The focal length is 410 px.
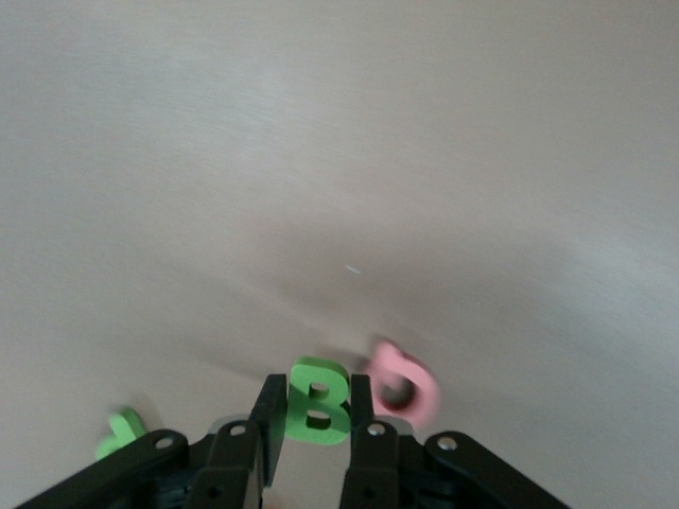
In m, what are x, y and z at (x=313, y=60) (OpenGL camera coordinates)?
(-0.012, 0.083, -0.171)

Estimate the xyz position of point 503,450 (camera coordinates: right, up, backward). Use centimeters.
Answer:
(7.5, -8.9, -19.1)

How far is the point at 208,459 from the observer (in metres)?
0.10

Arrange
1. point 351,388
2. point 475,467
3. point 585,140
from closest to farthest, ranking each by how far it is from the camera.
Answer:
point 475,467 → point 351,388 → point 585,140

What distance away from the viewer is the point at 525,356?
7.24 inches

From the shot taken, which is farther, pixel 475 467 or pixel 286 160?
pixel 286 160

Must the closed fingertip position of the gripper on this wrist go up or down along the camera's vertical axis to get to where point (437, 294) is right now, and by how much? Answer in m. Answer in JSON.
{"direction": "up", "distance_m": 0.047}

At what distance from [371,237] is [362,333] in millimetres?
44

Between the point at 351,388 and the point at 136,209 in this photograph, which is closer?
the point at 351,388

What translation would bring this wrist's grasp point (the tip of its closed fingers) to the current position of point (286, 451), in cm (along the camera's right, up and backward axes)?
(-1.7, -3.0, -3.3)

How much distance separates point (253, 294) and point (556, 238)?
135 millimetres

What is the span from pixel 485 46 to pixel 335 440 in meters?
0.17

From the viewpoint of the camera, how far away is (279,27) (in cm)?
16.9

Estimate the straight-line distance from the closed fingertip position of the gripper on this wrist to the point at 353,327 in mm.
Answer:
41

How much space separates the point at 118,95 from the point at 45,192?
5.6 centimetres

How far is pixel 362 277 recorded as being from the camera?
0.599ft

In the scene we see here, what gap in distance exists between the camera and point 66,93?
0.18 m

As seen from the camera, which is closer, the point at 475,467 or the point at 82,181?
the point at 475,467

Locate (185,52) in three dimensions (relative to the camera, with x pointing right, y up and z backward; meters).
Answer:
(-0.067, 0.088, -0.173)

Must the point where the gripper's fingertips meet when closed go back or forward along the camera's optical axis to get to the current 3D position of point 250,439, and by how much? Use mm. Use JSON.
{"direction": "back", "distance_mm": 51}

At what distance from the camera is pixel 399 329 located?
0.607ft

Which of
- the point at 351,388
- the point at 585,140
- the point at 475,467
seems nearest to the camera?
the point at 475,467

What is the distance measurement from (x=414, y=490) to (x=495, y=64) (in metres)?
0.16

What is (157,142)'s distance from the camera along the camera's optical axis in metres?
0.18

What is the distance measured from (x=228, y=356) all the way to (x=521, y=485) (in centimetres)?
13.6

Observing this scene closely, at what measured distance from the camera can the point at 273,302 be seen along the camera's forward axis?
0.612 feet

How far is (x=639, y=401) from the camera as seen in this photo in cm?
18.4
